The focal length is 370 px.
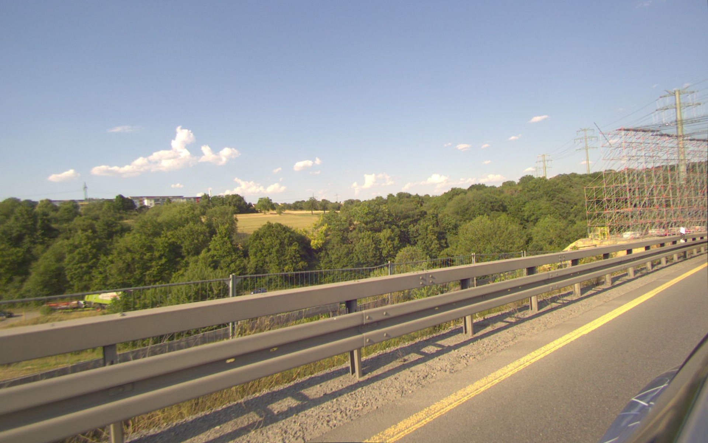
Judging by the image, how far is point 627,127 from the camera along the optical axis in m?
56.5

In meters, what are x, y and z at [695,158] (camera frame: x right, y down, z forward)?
(60.10, -9.71, 63.52)

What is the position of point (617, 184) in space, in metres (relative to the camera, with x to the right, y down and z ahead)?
(42.70, -4.98, 58.33)

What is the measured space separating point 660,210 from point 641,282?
6499 centimetres

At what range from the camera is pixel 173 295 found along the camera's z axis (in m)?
42.5

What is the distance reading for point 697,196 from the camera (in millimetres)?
63538

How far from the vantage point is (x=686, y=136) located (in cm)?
6440

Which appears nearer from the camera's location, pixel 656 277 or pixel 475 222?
pixel 656 277

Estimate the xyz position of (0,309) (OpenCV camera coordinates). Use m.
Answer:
(-73.50, 18.64, 77.12)

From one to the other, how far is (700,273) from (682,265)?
5.87ft

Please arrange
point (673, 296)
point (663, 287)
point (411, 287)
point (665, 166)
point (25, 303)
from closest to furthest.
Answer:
point (673, 296), point (663, 287), point (411, 287), point (665, 166), point (25, 303)

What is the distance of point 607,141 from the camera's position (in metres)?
57.0

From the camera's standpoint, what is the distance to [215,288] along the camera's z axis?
42881 millimetres

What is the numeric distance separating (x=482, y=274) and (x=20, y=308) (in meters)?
93.7

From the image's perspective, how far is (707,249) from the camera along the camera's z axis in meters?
17.5

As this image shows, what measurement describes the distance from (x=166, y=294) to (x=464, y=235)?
152ft

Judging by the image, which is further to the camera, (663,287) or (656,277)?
(656,277)

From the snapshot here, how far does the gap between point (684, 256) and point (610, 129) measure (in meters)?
52.2

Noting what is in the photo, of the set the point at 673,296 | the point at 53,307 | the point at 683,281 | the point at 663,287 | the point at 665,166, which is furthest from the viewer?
the point at 53,307

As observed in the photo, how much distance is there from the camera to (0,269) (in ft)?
260

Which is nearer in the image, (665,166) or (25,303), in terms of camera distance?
(665,166)

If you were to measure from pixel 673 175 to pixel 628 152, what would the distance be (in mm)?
13268

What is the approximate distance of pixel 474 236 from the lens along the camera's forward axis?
60671mm
